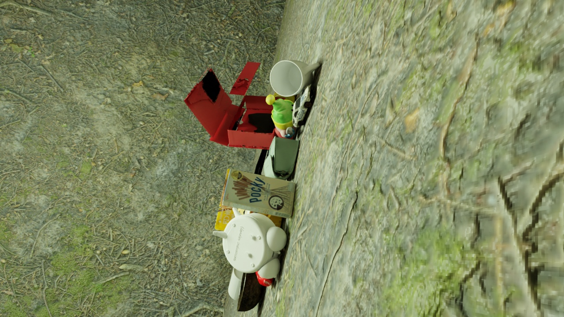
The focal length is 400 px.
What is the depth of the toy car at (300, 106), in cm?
93.1
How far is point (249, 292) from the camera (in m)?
1.034
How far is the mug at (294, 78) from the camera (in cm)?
93.5
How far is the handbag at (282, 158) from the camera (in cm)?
101.0
